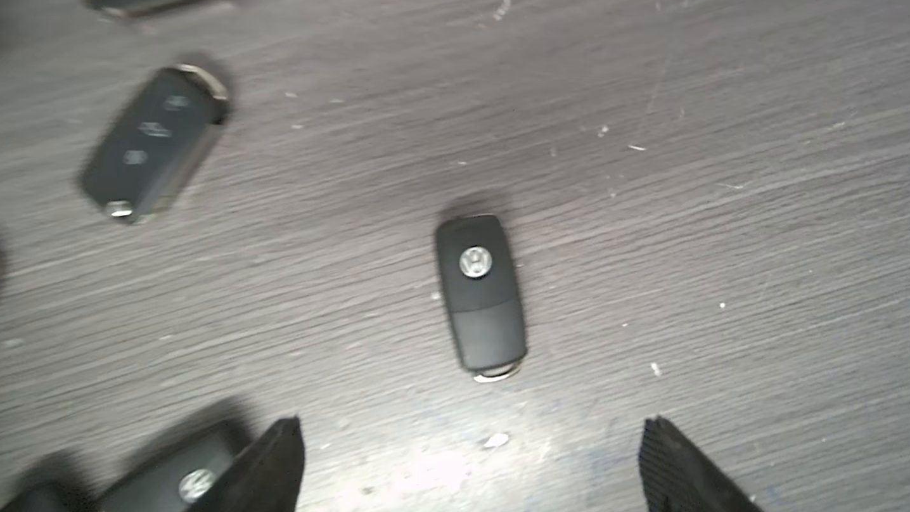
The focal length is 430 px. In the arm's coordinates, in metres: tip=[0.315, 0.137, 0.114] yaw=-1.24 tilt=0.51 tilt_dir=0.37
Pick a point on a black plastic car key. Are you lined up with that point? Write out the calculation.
Black plastic car key: pixel (158, 492)
Spot straight below the gripper: (492, 331)
Offset right in the image ≈ -0.142 m
Offset up in the image ≈ -0.064 m
Image right, in the arm's axes = (cos(yaw), sin(yaw)) = (cos(-1.24), sin(-1.24)) = (0.325, -0.946)
Image up, in the arm's axes = (-sin(yaw), cos(yaw)) = (0.946, 0.325)
Move = offset right × image right + offset up × image up = -0.142 × (0.325, -0.946) + (-0.064) × (0.946, 0.325) = (-0.107, 0.114) m
New position = tip + move = (0.315, 0.137) + (-0.107, 0.114) = (0.208, 0.251) m
Length of the move = √((-0.107)² + 0.114²) = 0.156 m
Lined up (within 0.02 m)? 0.156 ≥ 0.02, so no
